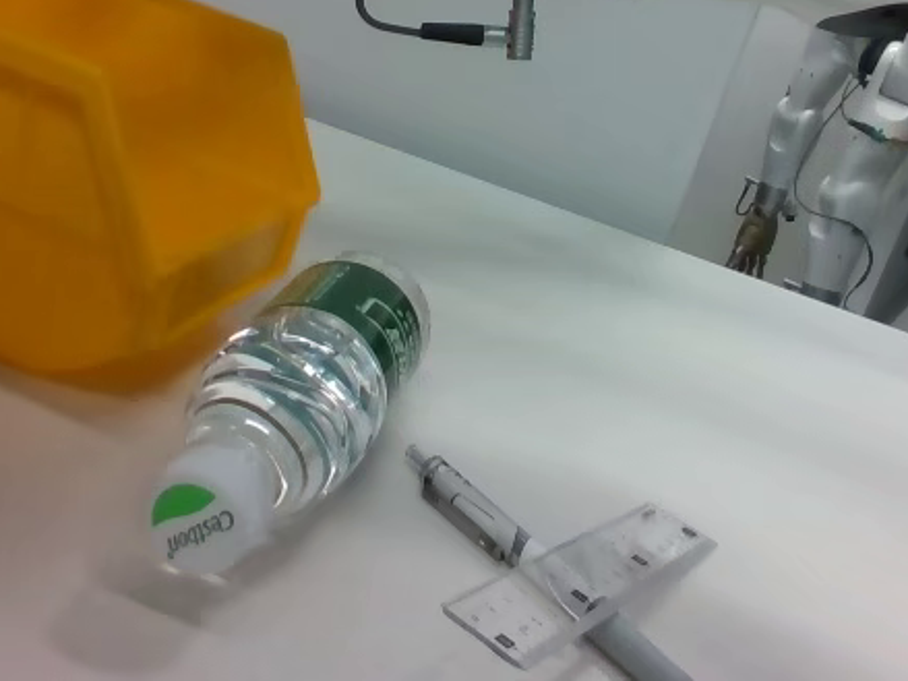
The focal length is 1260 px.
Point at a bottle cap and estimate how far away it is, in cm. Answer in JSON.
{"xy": [214, 499], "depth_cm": 34.4}
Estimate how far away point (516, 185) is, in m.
0.892
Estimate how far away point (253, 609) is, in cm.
37.0
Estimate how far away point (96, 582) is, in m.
0.361
